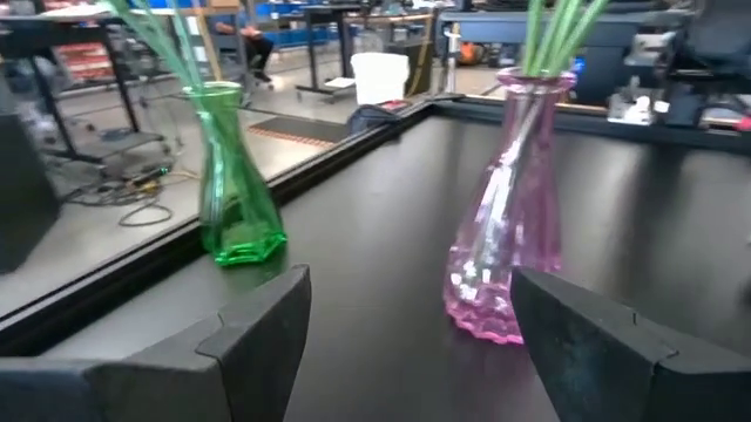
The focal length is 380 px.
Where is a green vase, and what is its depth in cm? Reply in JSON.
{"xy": [243, 235], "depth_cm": 29.0}
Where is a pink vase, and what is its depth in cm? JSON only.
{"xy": [509, 232], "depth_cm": 19.4}
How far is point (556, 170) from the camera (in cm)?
43.9
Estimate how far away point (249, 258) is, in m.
0.296
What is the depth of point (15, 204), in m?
1.757
